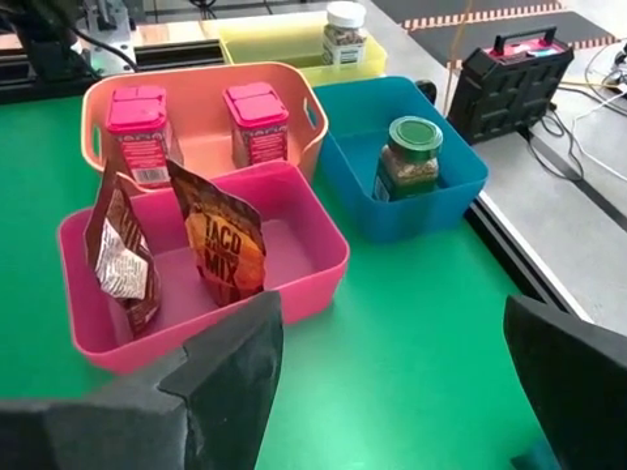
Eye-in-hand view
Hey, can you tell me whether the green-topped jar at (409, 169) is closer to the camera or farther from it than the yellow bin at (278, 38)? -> closer
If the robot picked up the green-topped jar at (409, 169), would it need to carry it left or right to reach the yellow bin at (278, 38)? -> left
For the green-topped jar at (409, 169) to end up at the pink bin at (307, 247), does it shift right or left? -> left
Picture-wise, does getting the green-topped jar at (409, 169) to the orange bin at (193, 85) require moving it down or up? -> up
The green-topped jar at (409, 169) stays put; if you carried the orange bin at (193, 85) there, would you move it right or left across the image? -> right
